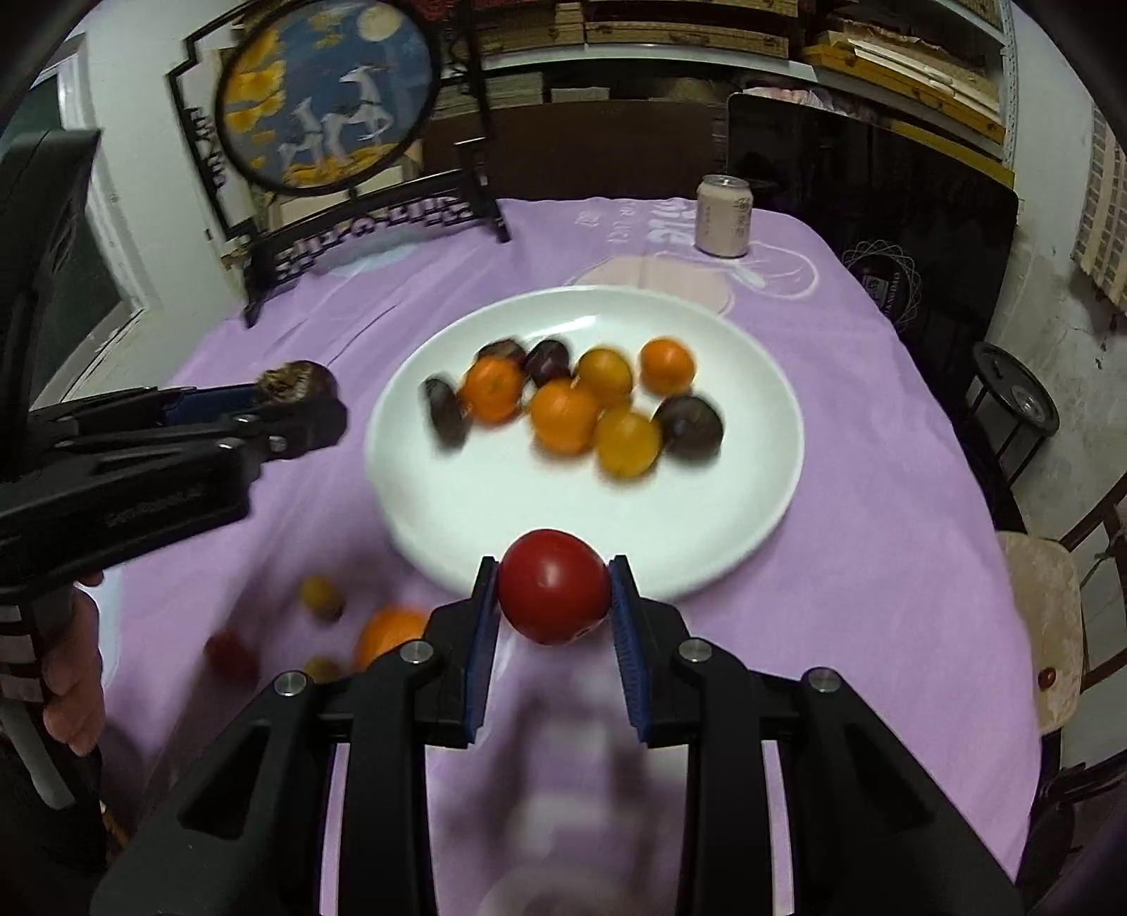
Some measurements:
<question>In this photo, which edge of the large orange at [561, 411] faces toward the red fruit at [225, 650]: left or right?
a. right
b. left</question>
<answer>b.</answer>
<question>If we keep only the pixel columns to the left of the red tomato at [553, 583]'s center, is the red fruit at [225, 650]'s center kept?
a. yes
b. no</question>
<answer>a.</answer>
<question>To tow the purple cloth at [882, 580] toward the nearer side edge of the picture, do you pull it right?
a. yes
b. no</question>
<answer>a.</answer>
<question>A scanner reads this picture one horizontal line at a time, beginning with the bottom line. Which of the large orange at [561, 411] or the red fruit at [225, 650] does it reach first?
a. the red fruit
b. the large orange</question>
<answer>a.</answer>
